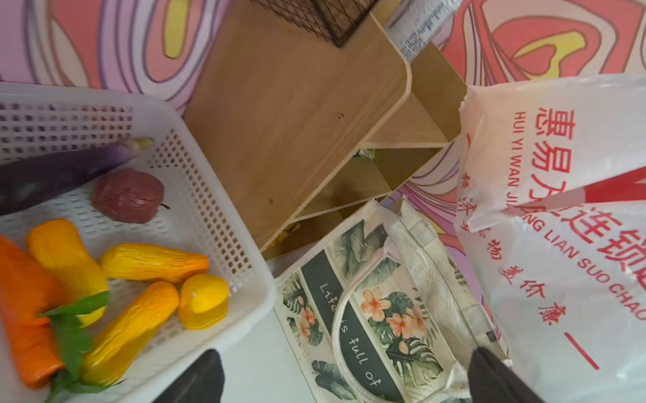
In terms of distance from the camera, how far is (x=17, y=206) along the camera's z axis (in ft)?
1.186

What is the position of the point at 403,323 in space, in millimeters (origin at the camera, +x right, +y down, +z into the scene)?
(107, 150, 379)

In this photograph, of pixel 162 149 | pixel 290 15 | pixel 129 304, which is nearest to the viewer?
pixel 290 15

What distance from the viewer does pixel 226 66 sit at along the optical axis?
0.431m

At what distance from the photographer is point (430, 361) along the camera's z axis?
1.182 ft

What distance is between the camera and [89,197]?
1.416ft

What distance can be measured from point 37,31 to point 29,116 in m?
0.096

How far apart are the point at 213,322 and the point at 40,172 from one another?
26.3 centimetres

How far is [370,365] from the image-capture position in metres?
0.403

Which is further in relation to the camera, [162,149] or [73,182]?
[162,149]

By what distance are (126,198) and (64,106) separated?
0.129 m

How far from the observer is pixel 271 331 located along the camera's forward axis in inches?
19.31

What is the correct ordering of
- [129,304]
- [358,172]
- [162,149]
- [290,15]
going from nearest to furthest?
[290,15]
[129,304]
[162,149]
[358,172]

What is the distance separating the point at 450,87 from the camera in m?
0.525

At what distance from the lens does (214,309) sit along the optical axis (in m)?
0.393

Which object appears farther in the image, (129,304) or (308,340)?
(308,340)

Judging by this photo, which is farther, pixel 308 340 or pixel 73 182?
pixel 308 340

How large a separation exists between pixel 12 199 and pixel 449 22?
0.767 m

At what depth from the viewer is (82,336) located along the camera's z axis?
0.311 meters

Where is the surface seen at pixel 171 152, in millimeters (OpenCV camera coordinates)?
(-232, -71, 478)

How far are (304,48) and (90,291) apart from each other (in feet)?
1.121

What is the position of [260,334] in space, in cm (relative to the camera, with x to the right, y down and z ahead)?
(-9.6, 19.8, 47.6)

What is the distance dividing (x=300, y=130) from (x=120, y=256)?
0.858 ft
